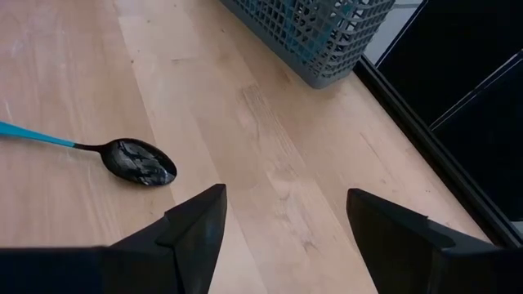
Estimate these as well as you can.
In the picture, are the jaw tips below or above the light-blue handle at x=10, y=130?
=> below
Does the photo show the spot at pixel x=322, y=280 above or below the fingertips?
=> below
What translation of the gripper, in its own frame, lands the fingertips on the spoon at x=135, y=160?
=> left: 125 mm / down: 37 mm / forward: 121 mm
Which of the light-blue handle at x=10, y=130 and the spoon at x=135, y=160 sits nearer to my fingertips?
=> the spoon
